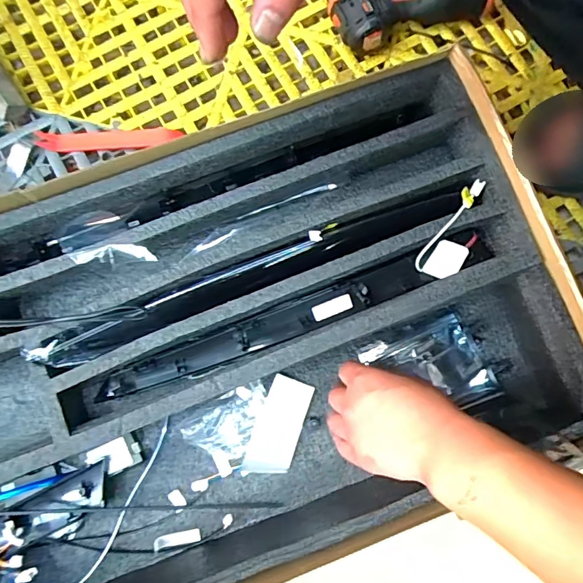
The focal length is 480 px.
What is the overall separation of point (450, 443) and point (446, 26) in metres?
0.571

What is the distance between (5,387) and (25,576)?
181mm

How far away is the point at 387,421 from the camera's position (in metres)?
0.385

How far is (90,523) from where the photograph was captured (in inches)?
19.98

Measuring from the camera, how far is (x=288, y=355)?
1.457ft

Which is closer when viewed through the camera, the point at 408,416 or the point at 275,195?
the point at 408,416

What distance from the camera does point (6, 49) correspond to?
65.6 cm

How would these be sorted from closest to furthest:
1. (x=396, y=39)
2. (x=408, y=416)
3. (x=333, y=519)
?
1. (x=408, y=416)
2. (x=333, y=519)
3. (x=396, y=39)

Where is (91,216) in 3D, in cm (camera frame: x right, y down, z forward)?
(-19.6, -7.4, 46.8)

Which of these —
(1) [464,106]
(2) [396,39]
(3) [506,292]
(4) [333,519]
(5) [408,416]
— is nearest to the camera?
(5) [408,416]

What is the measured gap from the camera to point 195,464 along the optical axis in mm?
517

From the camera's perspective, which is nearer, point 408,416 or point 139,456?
point 408,416

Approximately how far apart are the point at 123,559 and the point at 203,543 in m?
0.086

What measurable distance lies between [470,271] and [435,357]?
11.3 centimetres

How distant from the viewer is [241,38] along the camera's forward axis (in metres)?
0.646

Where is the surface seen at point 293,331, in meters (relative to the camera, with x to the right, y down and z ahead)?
(0.002, 0.041, 0.484)

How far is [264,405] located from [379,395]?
0.567 ft

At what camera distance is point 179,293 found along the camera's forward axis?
0.466 m

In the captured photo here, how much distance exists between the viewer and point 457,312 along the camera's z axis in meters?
0.543

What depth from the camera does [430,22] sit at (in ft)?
2.102

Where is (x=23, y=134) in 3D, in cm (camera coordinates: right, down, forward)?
(-34.6, -20.4, 61.6)

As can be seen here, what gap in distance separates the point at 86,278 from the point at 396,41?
50.9cm

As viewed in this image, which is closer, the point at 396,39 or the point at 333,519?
the point at 333,519
